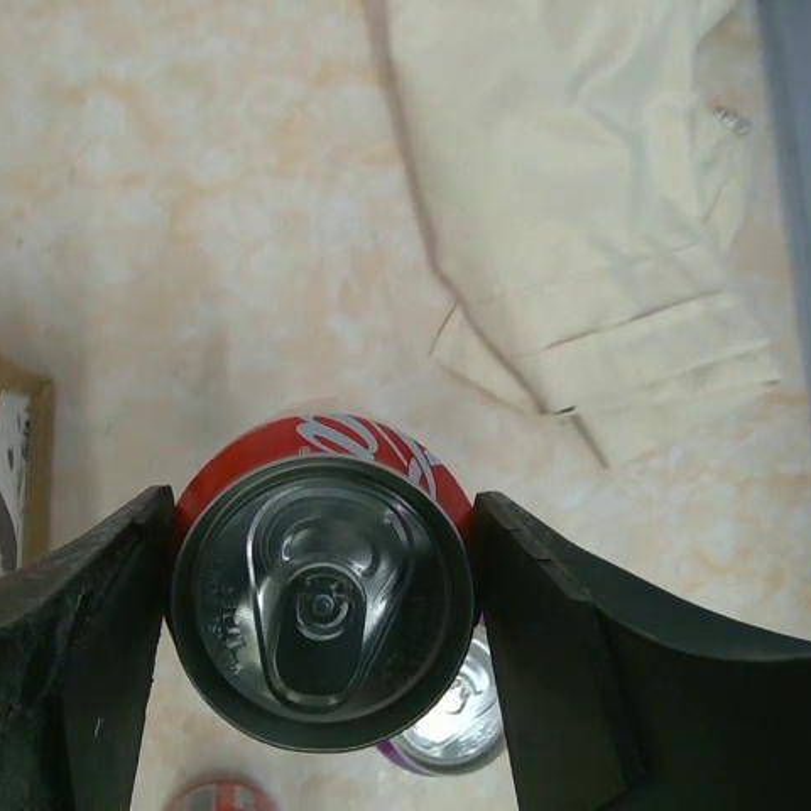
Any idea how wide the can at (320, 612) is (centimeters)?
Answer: 5.3cm wide.
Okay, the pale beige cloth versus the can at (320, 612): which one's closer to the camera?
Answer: The can is nearer the lens.
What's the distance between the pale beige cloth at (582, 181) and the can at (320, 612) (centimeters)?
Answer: I'd say 31.4cm.
